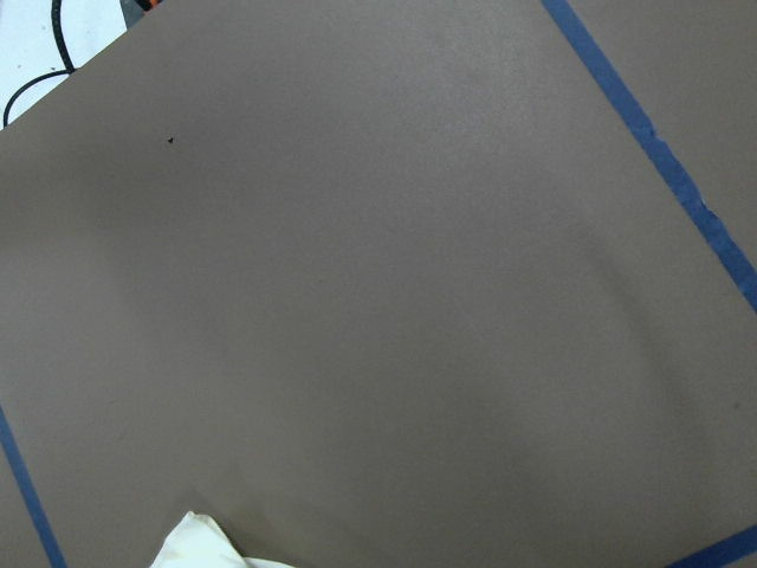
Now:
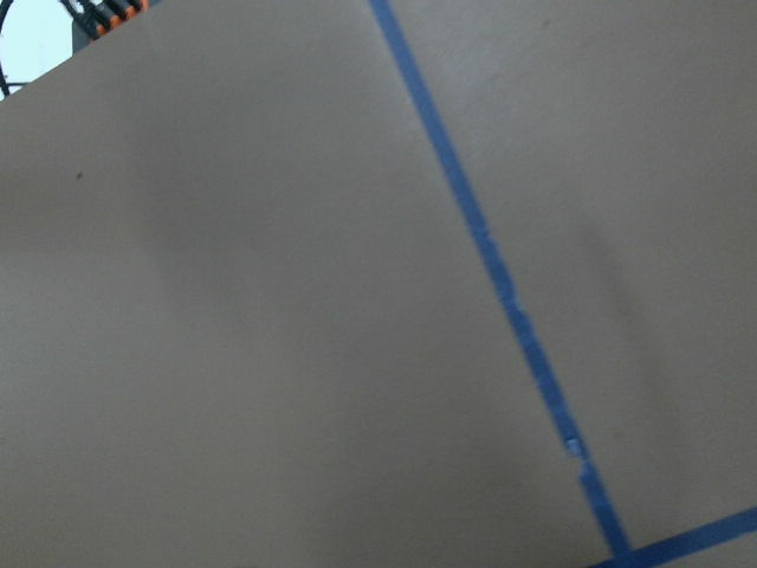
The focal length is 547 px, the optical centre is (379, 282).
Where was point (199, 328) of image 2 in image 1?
[328, 285]
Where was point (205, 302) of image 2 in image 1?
[331, 255]
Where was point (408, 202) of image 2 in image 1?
[554, 113]
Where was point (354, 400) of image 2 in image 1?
[520, 340]
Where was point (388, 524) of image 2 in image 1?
[580, 472]
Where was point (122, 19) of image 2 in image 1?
out of view
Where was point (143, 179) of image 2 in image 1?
[243, 133]
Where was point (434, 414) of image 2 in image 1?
[618, 343]
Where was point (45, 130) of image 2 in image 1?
[124, 97]
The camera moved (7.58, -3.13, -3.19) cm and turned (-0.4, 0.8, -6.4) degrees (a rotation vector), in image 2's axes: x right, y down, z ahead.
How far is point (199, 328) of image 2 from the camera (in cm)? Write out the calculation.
In image 1: (328, 285)
Lens distortion: small
Without the rotation = (328, 285) rotated by (0.4, -0.8, 6.4) degrees = (320, 275)
Parallax in x = 320 - 199 = 121 px
Pixels from centre = 320 - 379 = -59 px
Depth = (focal length * move right - pixels from centre * move ahead) / parallax = (547 * 7.58 - (-59) * (-3.19)) / 121 = (4146.26 - 188.21) / 121 = 3958.05 / 121 = 32.7 cm
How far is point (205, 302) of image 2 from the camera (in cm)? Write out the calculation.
In image 1: (331, 255)
Lens distortion: small
Without the rotation = (331, 255) rotated by (0.4, -0.8, 6.4) degrees = (327, 246)
Parallax in x = 327 - 205 = 122 px
Pixels from centre = 327 - 379 = -52 px
Depth = (focal length * move right - pixels from centre * move ahead) / parallax = (547 * 7.58 - (-52) * (-3.19)) / 122 = (4146.26 - 165.88) / 122 = 3980.38 / 122 = 32.6 cm
